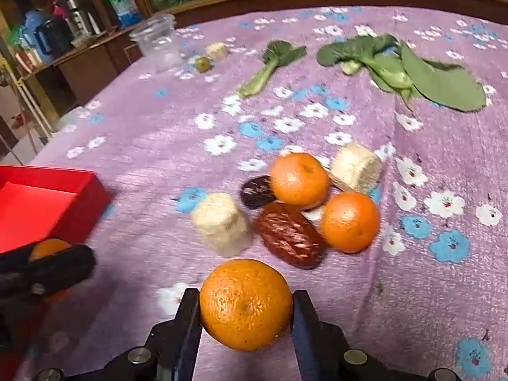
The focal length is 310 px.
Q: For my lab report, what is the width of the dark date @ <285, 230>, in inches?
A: 1.0 inches
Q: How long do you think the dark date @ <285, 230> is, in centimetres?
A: 4.4 centimetres
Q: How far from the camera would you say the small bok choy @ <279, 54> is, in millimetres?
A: 360 millimetres
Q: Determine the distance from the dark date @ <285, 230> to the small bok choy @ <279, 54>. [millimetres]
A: 296 millimetres
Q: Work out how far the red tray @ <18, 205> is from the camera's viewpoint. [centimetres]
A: 29.2 centimetres
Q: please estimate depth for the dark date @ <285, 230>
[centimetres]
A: 16.5 centimetres
